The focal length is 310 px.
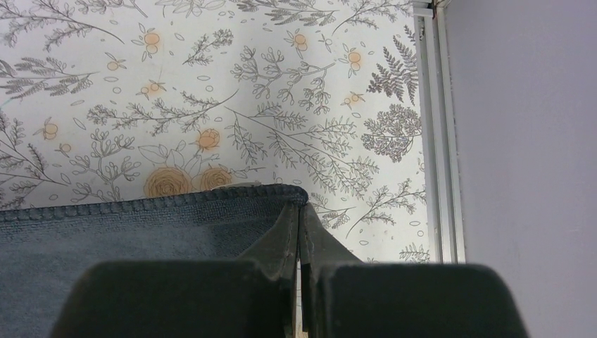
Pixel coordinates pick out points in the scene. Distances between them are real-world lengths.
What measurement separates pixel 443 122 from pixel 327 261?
29.3 cm

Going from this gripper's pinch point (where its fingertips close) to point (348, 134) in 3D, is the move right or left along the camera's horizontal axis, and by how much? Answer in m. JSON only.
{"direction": "right", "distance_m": 0.047}

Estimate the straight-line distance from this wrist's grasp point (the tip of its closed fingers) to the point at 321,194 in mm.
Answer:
139

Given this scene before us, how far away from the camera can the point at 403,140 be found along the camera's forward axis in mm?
309

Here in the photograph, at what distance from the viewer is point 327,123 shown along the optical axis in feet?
0.97

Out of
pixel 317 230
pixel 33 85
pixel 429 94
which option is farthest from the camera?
pixel 429 94

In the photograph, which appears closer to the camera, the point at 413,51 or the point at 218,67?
the point at 218,67

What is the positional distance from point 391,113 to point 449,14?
0.15 metres

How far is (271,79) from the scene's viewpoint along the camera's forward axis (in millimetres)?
293

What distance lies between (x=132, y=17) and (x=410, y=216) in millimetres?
323

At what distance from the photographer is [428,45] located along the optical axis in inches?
13.05

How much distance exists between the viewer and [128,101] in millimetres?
268

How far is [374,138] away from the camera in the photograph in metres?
0.30

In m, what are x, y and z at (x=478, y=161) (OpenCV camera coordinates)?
(0.178, -0.011, 0.304)

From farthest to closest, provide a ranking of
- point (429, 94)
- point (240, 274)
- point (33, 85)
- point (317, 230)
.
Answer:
point (429, 94) > point (33, 85) > point (317, 230) > point (240, 274)

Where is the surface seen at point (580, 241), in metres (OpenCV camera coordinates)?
(0.199, 0.049, 0.216)

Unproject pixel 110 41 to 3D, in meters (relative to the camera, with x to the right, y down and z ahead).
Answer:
(-0.171, -0.118, 0.272)

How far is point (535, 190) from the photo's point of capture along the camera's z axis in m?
0.25

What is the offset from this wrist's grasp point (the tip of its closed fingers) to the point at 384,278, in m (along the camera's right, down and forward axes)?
(0.010, -0.006, -0.117)

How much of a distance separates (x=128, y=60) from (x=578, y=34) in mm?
362

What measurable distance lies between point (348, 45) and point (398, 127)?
98mm

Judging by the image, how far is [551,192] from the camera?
0.769ft

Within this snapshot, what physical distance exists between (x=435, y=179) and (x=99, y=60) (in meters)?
0.34

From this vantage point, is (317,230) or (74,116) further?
(74,116)

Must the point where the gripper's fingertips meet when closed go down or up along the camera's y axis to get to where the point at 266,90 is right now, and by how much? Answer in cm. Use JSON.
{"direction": "up", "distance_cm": 9.6}

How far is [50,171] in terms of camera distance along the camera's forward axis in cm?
25.0

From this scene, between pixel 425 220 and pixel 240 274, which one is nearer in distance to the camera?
pixel 240 274
